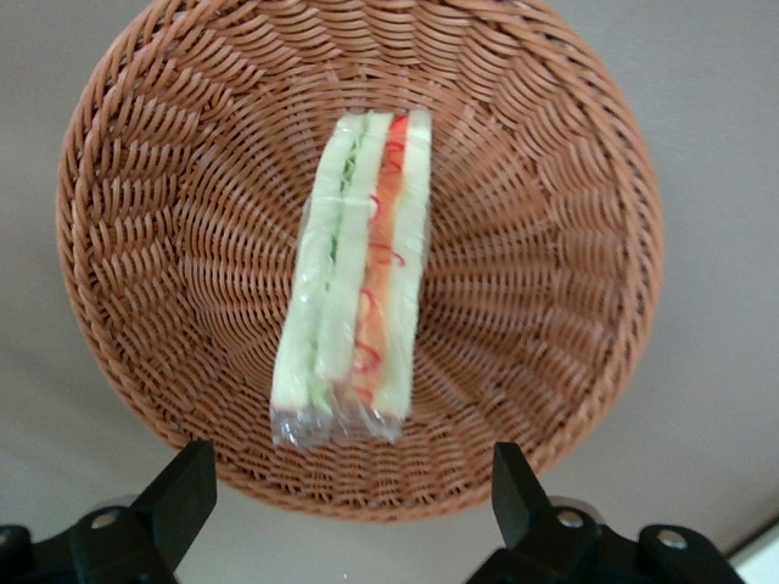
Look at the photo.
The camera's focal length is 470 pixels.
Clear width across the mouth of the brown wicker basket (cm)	27.8
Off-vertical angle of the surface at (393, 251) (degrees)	42
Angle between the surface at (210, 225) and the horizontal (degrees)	9
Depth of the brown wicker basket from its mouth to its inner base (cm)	4.3
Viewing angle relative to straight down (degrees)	22
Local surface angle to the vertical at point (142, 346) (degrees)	28
